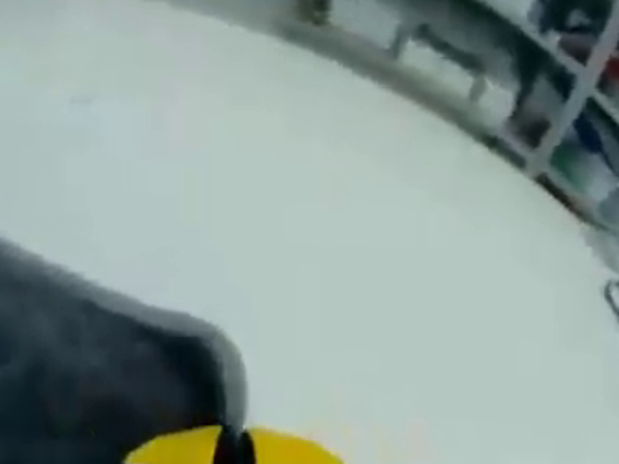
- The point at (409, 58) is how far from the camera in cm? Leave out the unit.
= 219.5
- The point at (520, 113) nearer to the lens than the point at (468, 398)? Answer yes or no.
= No.
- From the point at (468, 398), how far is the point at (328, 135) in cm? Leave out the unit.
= 28.3
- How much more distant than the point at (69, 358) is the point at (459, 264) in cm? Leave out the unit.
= 20.2
